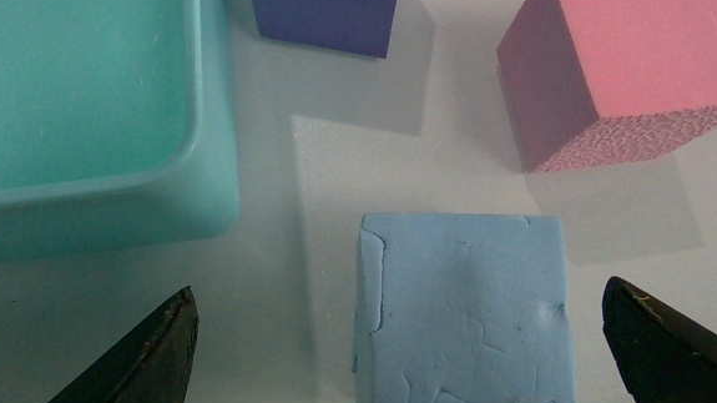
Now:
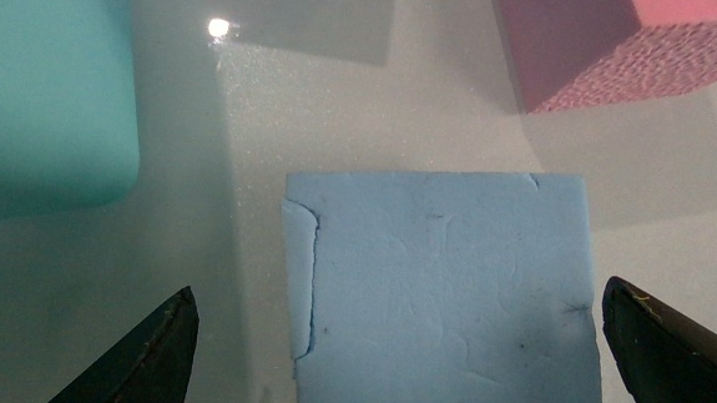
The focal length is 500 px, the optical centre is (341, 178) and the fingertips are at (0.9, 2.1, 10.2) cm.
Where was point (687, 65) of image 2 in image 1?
[644, 140]
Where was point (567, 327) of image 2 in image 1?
[549, 317]
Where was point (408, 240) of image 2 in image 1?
[443, 257]
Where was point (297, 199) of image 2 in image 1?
[371, 229]
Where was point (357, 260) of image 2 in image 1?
[410, 269]
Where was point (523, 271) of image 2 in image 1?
[520, 280]
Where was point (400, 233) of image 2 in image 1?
[438, 253]
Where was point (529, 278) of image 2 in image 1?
[524, 285]
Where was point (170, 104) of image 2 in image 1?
[258, 163]
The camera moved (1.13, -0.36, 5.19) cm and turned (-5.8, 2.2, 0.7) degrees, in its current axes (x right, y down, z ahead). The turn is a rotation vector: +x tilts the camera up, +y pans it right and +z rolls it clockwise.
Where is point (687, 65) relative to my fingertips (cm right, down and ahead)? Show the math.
Same point in image 1: (644, 140)
Lens distortion: small
Corrected for the turn = (644, 140) rotated by (5.8, -2.2, -0.7) degrees = (621, 86)
Shift in x = 621 − 687 = -66 px
Pixels from centre = 621 − 341 = 280 px
Depth = (focal length × move right − pixels from centre × move ahead) / shift = (500 × 1.13 − 280 × 5.19) / (-66) = (565 − 1453.2) / (-66) = -888.2 / (-66) = 13.5 cm
Right of the camera = (x − centre x) × depth / focal length = (687 − 341) × 13.5 / 500 = 9.3 cm
Down from the camera = (y − centre y) × depth / focal length = (65 − 178) × 13.5 / 500 = -3.1 cm
From the fingertips = (right, down, depth) − fingertips = (9.3, -3.1, 13.5) − (0.9, 2.1, 10.2) = (8.4, -5.2, 3.3) cm
Between the fingers? no
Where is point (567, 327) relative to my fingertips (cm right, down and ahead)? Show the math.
Same point in image 1: (549, 317)
Lens distortion: small
Corrected for the turn = (549, 317) rotated by (5.8, -2.2, -0.7) degrees = (524, 260)
Shift in y = 260 − 327 = -67 px
Pixels from centre = 260 − 178 = 82 px
Depth = (focal length × move down − pixels from centre × move ahead) / shift = (500 × (-0.36) − 82 × 5.19) / (-67) = (-180 − 425.58) / (-67) = -605.58 / (-67) = 9.0 cm
Right of the camera = (x − centre x) × depth / focal length = (567 − 341) × 9.0 / 500 = 4.1 cm
Down from the camera = (y − centre y) × depth / focal length = (327 − 178) × 9.0 / 500 = 2.7 cm
From the fingertips = (right, down, depth) − fingertips = (4.1, 2.7, 9.0) − (0.9, 2.1, 10.2) = (3.2, 0.6, -1.2) cm
Between the fingers? maybe
